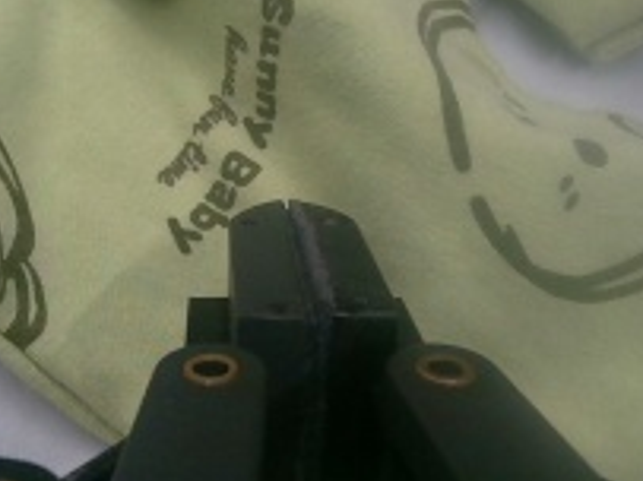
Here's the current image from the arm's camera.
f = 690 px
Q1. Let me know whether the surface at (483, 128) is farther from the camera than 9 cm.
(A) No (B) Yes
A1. B

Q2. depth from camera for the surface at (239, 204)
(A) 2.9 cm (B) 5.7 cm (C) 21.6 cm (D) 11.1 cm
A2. D

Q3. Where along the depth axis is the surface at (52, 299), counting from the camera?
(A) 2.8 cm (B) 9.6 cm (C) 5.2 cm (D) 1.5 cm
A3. B

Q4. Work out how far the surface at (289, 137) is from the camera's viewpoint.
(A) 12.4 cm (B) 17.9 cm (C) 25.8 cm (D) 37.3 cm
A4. A

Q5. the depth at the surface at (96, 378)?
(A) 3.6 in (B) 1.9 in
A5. A

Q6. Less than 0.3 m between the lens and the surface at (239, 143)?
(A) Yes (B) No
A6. A

